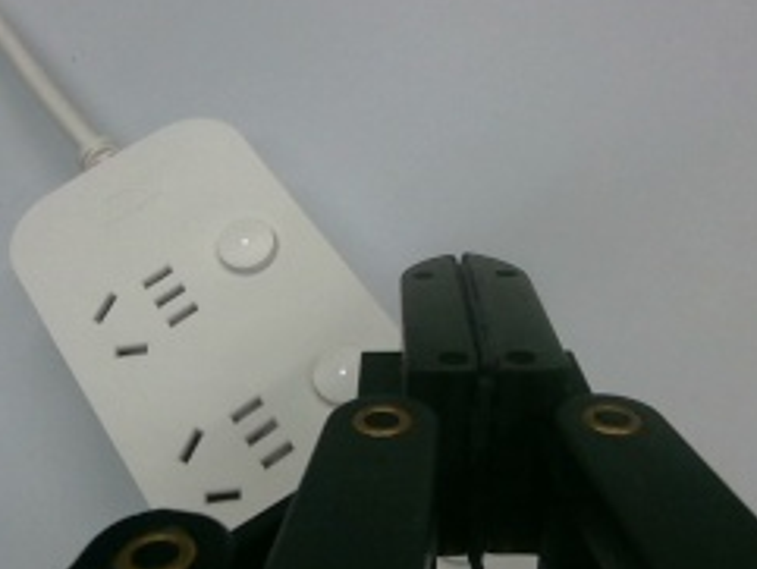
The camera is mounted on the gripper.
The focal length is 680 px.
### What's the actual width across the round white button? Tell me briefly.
It's about 1.4 centimeters across.

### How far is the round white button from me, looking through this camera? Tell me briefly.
Looks like 17.0 centimeters.

